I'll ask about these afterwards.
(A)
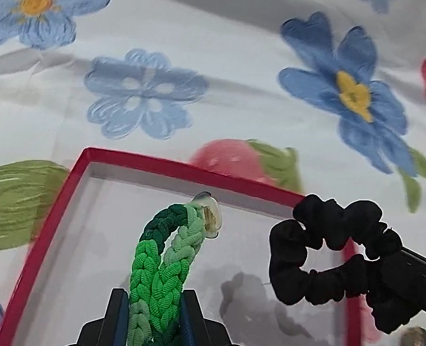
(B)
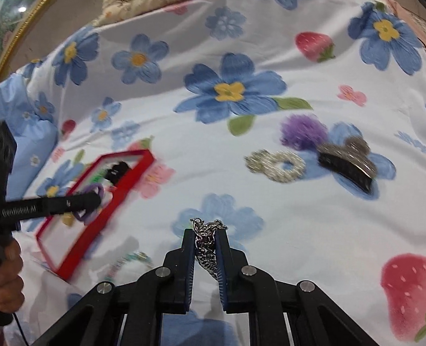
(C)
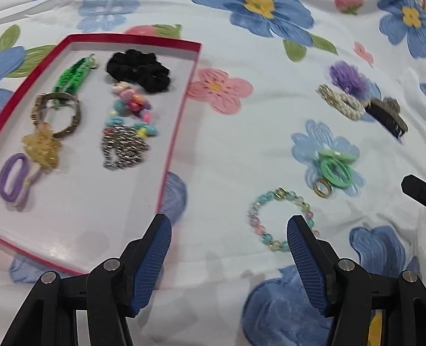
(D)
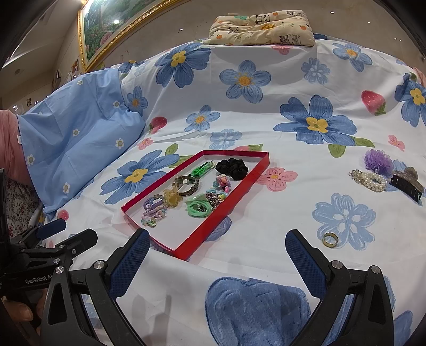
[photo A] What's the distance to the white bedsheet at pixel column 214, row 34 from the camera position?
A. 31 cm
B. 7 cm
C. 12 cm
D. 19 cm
A.
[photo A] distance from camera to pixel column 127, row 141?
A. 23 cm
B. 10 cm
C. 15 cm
A.
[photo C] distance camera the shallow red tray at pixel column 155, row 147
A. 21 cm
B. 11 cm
A.
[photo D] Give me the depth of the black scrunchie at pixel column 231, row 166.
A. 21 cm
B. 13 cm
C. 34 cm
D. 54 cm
C.
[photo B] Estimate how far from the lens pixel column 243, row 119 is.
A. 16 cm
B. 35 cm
B.
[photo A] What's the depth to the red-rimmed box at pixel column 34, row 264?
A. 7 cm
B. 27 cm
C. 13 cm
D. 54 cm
C.
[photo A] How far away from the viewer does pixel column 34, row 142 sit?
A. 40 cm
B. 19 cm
B.
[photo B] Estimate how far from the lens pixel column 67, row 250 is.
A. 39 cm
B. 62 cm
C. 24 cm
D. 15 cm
C.
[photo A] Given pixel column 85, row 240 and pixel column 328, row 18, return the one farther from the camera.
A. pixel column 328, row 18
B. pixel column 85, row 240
A.
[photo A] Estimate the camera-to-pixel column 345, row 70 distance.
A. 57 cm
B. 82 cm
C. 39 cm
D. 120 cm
C.
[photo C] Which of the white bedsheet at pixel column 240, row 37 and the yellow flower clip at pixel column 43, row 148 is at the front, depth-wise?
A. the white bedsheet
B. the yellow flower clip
B.
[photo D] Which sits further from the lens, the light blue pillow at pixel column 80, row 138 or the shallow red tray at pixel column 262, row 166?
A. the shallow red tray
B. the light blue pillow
B.
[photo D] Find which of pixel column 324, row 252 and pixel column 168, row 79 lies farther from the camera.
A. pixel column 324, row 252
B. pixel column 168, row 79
B.
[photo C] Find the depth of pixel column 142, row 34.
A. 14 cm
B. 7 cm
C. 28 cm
C.
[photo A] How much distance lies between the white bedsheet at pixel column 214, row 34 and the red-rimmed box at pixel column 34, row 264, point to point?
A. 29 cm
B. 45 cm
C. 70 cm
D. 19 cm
A.
